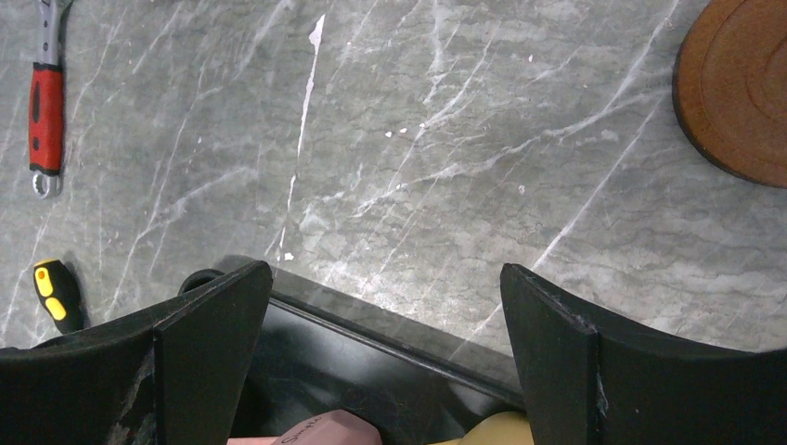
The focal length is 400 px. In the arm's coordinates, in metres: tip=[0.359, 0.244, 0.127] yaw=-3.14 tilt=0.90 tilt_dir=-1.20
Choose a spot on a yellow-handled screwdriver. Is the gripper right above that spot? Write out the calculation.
Yellow-handled screwdriver: at (53, 277)
Where the gripper would land: (468, 241)
Offset right in the picture ≈ -0.412 m
Offset up in the picture ≈ -0.051 m
Picture right, in the arm's axes = (cos(yaw), sin(yaw)) = (cos(-3.14), sin(-3.14)) = (-1.000, -0.002)
Picture up, in the arm's axes = (-sin(yaw), cos(yaw)) = (0.002, -1.000)
Move = offset right · picture right + offset up · picture up = -0.412 · (-1.000, -0.002) + (-0.051) · (0.002, -1.000) = (0.412, 0.052) m
Target = tip + move = (0.359, 0.244) + (0.412, 0.052) = (0.771, 0.296) m
Distance to move = √(0.412² + 0.052²) = 0.415 m
Lined up (within 0.02 m)? 0.415 ≥ 0.02, so no
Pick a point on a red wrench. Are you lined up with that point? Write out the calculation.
Red wrench: at (45, 134)
Where the gripper would land: (468, 241)
Offset right in the picture ≈ -0.421 m
Offset up in the picture ≈ 0.091 m
Picture right, in the arm's axes = (cos(yaw), sin(yaw)) = (cos(-3.14), sin(-3.14)) = (-1.000, -0.002)
Picture up, in the arm's axes = (-sin(yaw), cos(yaw)) = (0.002, -1.000)
Move = offset right · picture right + offset up · picture up = -0.421 · (-1.000, -0.002) + 0.091 · (0.002, -1.000) = (0.421, -0.090) m
Target = tip + move = (0.359, 0.244) + (0.421, -0.090) = (0.780, 0.154) m
Distance to move = √(0.421² + (-0.090)²) = 0.431 m
Lined up (within 0.02 m)? 0.431 ≥ 0.02, so no
